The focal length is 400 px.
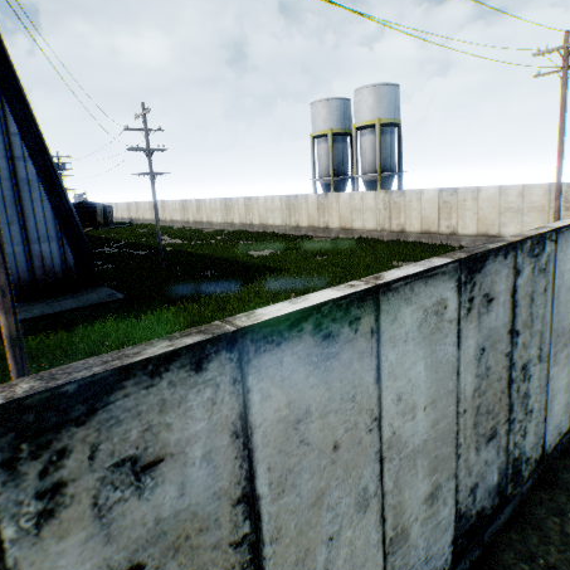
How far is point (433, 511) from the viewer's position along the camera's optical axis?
161 inches

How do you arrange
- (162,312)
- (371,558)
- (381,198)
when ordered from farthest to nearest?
(381,198) → (162,312) → (371,558)

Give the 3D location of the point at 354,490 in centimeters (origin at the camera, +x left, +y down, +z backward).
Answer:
(-53, 156, -319)

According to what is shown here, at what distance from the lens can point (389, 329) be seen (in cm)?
320

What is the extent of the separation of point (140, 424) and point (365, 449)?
6.25ft

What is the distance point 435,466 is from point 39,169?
59.5 feet

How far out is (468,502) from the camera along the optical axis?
4.59 metres

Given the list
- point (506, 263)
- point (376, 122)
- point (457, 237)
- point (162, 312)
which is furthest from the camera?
point (376, 122)

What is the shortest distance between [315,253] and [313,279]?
740 cm

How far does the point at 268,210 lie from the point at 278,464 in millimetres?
37655

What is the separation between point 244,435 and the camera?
241 centimetres

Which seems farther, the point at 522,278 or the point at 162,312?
the point at 162,312

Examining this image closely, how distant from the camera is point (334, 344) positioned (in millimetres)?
2805

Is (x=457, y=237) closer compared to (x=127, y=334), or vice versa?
(x=127, y=334)

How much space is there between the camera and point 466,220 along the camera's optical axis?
2455 centimetres

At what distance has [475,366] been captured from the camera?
4258mm

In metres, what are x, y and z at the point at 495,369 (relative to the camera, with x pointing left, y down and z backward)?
(-2.33, 0.92, -4.59)

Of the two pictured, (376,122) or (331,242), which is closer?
(331,242)

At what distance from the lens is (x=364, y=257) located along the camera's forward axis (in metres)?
22.3

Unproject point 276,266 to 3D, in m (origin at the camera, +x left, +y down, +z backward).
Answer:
(0.49, -1.09, -22.20)

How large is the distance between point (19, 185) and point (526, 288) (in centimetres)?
1805

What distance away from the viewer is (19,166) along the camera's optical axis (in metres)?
15.8

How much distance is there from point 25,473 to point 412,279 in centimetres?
278
